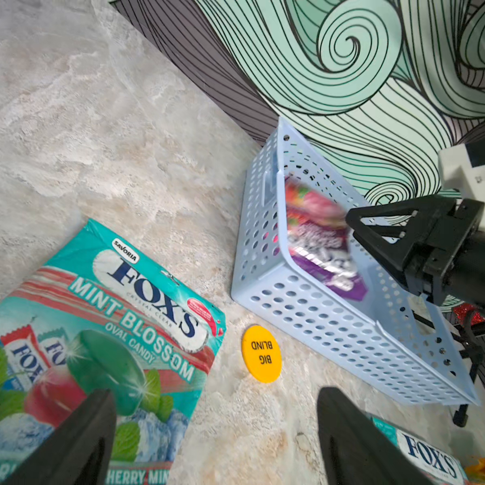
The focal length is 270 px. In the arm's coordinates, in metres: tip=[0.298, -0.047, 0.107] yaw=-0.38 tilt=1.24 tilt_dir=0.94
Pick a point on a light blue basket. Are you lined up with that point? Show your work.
Light blue basket: at (370, 336)
Where the gripper would land, going straight down: (125, 431)
Gap right in the picture ~ 0.214 m
Gap up in the picture ~ 0.084 m
Picture right, in the arm's axes = (cos(yaw), sin(yaw)) = (cos(-0.38), sin(-0.38)) = (0.929, -0.371)
Picture up, in the arm's axes = (-sin(yaw), cos(yaw)) = (0.371, 0.929)
Move = gap right * picture right + gap up * picture up = 0.214 * (0.929, -0.371) + 0.084 * (0.371, 0.929) = (0.230, -0.001) m
New position = tip + move = (0.298, -0.047) + (0.230, -0.001) = (0.528, -0.048) m
Length of the move = sqrt(0.230**2 + (-0.001)**2) = 0.230 m
Lined up (within 0.02 m)? 0.230 >= 0.02, so no
